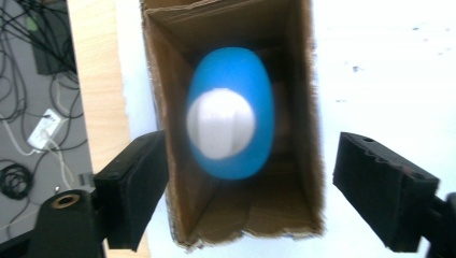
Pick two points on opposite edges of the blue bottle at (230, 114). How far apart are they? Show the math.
True size: about 8.1 cm
Edges: (230, 47), (230, 178)
Size in pixels = 178 - 47 = 131 px
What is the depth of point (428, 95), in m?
0.268
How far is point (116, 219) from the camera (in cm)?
6.7
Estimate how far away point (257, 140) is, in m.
0.127
